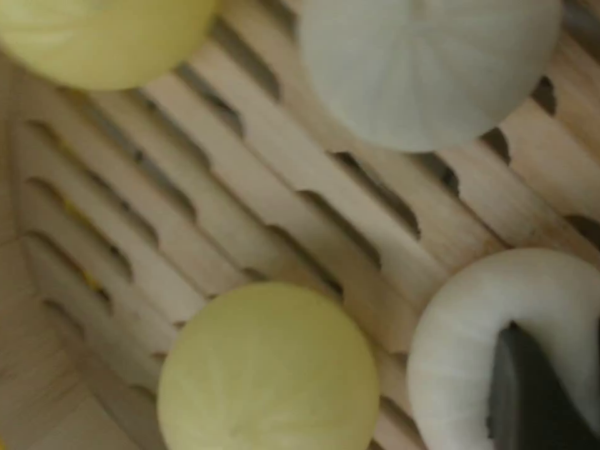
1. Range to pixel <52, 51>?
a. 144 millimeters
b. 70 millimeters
a.
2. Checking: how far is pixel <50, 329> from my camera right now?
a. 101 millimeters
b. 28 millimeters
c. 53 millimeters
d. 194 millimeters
d.
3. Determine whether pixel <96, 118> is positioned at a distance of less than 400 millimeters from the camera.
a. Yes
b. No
a.
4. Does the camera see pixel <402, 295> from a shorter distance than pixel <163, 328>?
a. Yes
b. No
a.
